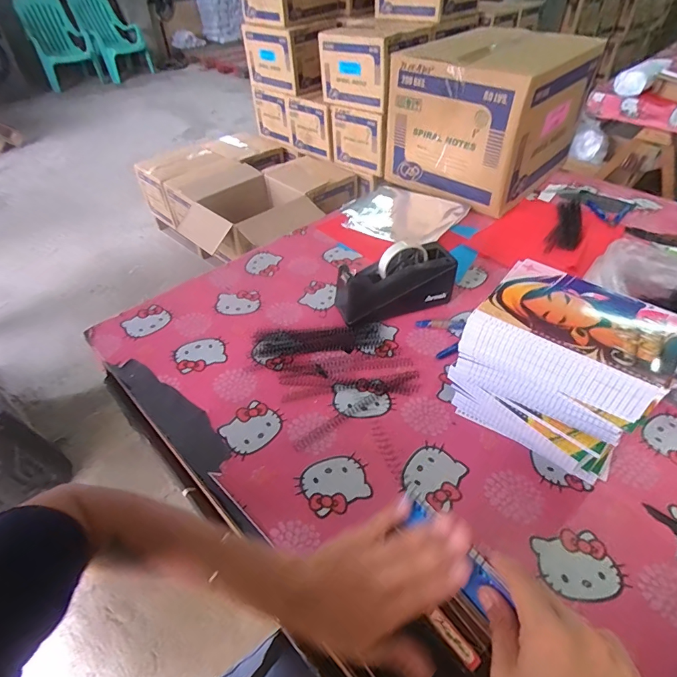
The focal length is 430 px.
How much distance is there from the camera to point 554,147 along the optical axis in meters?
1.109

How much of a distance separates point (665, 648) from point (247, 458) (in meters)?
0.481

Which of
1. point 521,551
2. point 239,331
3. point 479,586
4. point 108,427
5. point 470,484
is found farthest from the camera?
point 108,427

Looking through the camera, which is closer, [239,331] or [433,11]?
[239,331]

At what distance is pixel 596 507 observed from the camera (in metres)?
0.510

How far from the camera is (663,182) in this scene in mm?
2012

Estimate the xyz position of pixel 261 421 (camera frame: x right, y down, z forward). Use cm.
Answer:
(-11.0, 11.8, 61.1)

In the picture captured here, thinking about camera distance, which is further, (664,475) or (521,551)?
(664,475)

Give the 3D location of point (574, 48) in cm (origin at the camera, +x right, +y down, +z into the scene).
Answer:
(53.9, -66.0, 97.8)

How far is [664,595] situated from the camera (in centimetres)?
44.2

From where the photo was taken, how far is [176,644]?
117.6 cm

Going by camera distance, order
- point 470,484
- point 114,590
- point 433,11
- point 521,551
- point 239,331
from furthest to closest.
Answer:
point 433,11 > point 114,590 > point 239,331 > point 470,484 > point 521,551

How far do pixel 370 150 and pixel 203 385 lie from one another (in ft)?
6.927

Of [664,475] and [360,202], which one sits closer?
[664,475]

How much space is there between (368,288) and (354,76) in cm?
210.5

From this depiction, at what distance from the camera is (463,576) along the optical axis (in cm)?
31.4

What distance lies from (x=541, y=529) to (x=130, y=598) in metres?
1.266

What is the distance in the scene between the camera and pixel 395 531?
35.2 cm

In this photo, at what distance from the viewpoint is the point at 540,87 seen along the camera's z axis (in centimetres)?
85.9

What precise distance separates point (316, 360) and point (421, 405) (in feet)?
0.589

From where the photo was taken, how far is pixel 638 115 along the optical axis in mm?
1815

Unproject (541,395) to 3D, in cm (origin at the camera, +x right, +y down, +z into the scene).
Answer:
(24.5, 6.9, 52.0)

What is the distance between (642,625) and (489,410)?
0.872 ft
